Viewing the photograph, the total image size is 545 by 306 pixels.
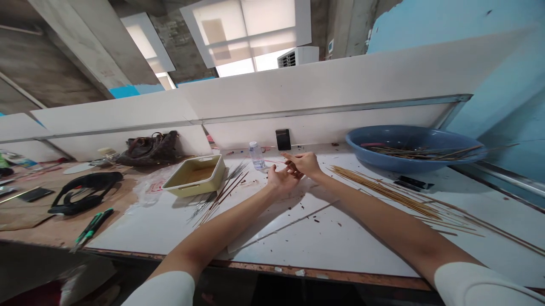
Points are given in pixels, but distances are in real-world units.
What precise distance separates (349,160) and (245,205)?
53.8cm

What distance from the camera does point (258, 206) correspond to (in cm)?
36.6

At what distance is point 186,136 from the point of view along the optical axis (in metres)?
0.887

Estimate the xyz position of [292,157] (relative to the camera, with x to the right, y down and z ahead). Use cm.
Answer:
(7.3, 2.0, 41.5)

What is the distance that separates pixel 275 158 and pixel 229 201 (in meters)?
0.367

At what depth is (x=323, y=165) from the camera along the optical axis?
2.001ft

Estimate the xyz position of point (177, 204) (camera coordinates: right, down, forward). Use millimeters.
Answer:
(-358, 267, 511)

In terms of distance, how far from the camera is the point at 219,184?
562 millimetres

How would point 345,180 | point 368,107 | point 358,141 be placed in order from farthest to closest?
point 358,141 > point 368,107 > point 345,180

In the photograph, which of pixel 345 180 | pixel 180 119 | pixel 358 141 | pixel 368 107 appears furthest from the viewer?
pixel 180 119

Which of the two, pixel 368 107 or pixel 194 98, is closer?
pixel 368 107

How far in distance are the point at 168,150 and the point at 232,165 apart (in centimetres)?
44.6

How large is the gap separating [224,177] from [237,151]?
327 mm

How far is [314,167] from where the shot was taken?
0.400 meters

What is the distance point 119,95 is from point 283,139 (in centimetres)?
282.7

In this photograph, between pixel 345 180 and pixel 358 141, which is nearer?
pixel 345 180

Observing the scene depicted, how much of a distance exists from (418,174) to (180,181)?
39.51 inches

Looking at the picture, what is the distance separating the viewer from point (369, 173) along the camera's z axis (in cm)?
52.9

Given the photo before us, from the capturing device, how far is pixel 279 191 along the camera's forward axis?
0.399m

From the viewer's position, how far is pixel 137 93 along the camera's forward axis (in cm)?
203.0

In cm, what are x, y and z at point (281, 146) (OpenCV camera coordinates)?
(6.9, -5.0, 77.8)

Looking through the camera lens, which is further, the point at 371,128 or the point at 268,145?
the point at 268,145

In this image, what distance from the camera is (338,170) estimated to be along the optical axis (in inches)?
22.18
